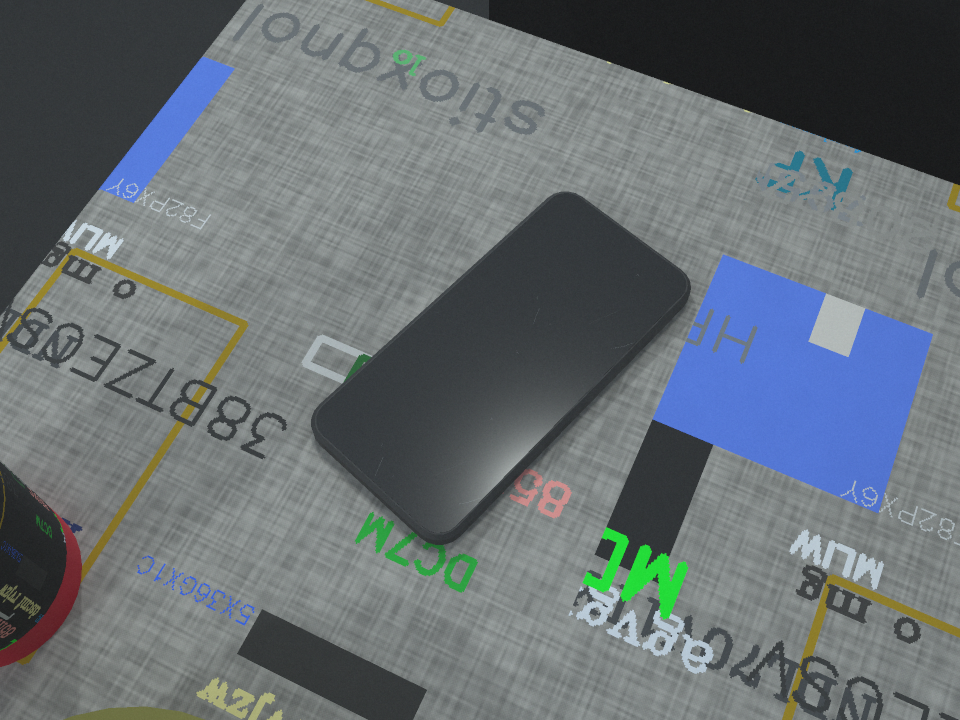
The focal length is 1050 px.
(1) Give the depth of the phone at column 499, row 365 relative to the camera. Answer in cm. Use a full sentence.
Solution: Relative to the camera, the phone at column 499, row 365 sits at a depth of 37.5 centimeters.
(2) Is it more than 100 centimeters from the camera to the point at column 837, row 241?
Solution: no
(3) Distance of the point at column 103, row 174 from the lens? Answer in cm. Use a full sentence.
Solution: As far as I can tell, the point at column 103, row 174 is 148.7 centimeters from the camera.
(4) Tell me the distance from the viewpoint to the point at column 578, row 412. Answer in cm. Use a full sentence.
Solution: The distance from the camera to the point at column 578, row 412 comes out to 37.1 centimeters.
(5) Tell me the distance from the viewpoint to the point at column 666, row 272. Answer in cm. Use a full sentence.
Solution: The distance from the camera to the point at column 666, row 272 is 39.3 centimeters.
